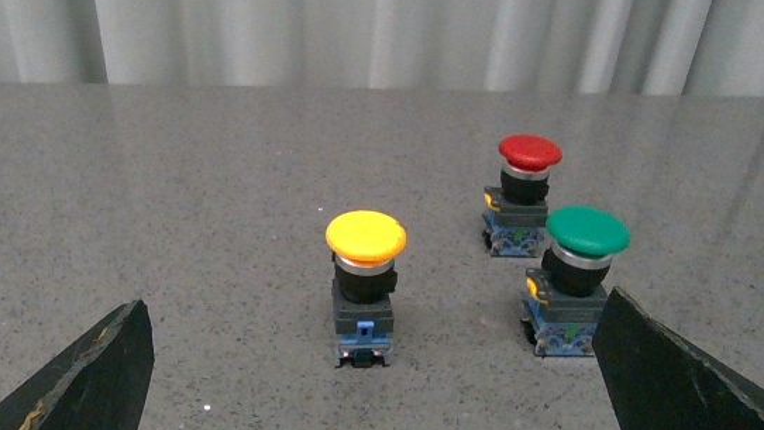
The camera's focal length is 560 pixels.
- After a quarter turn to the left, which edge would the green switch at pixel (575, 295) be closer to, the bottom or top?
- top
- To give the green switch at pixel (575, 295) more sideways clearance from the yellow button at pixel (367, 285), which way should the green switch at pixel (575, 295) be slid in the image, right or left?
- right
